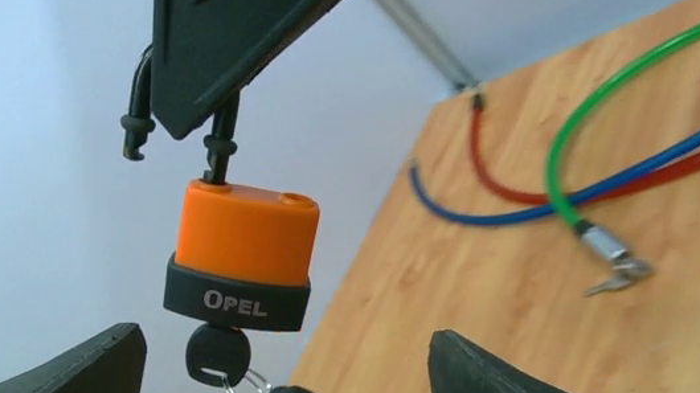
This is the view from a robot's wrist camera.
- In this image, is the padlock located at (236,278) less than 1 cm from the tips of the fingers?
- no
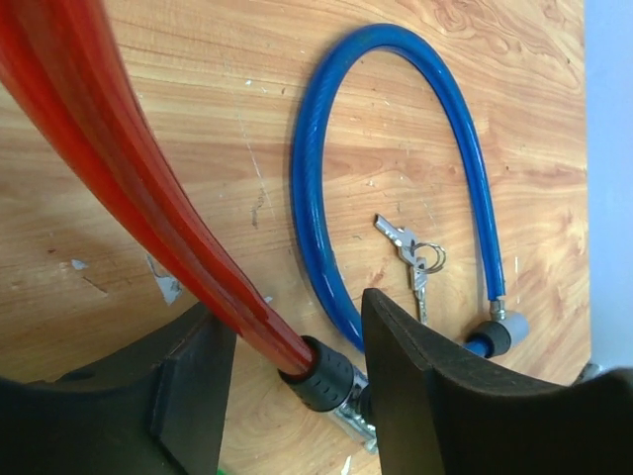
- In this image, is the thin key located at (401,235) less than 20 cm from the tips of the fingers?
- yes
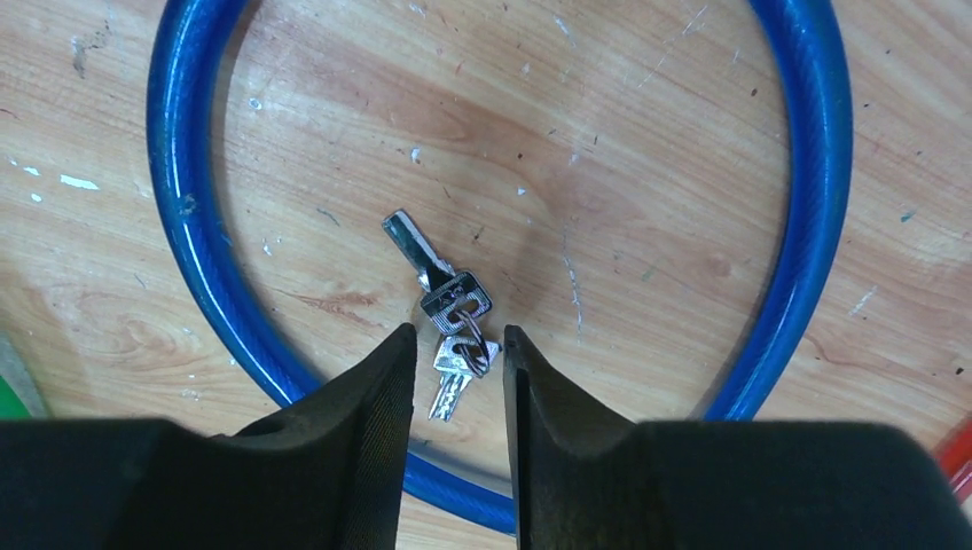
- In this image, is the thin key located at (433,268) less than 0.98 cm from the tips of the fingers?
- no
